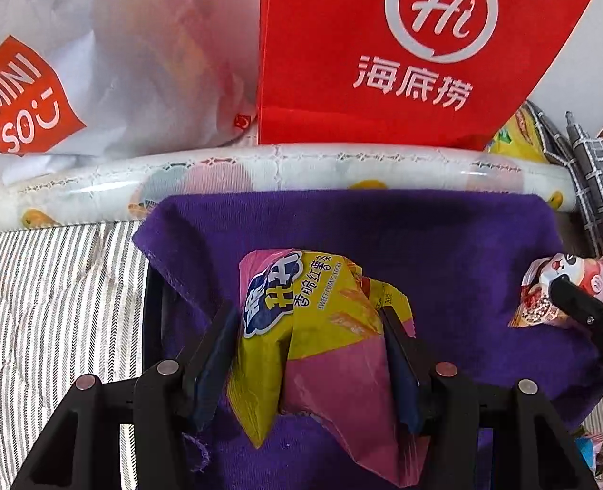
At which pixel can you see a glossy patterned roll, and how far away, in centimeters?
[254,175], 17.2 centimeters

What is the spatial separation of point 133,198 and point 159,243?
0.137ft

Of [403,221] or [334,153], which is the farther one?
[403,221]

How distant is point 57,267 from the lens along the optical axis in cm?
16.3

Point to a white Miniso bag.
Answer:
(64,71)

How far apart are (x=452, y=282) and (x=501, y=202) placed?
0.092 meters

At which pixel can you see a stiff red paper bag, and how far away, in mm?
(397, 33), 145 mm

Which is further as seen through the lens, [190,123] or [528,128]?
[528,128]

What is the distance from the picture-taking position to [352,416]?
0.079 meters

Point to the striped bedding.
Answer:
[40,318]

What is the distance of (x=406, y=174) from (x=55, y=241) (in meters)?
0.273

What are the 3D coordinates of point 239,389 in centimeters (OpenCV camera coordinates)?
(-2.2, 5.2, 9.4)

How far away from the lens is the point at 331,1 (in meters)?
0.127

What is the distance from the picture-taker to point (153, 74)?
13.9 centimetres

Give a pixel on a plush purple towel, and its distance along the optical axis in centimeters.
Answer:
[421,237], 20.6 centimeters

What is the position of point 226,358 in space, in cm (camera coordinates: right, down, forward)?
(-2.5, 3.8, 9.1)

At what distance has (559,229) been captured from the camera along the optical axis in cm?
21.0

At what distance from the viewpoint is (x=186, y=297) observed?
147mm

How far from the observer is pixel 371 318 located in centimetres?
9.4

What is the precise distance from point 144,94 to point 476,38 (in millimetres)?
225

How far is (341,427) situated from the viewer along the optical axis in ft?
0.258

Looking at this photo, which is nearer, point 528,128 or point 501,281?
point 501,281
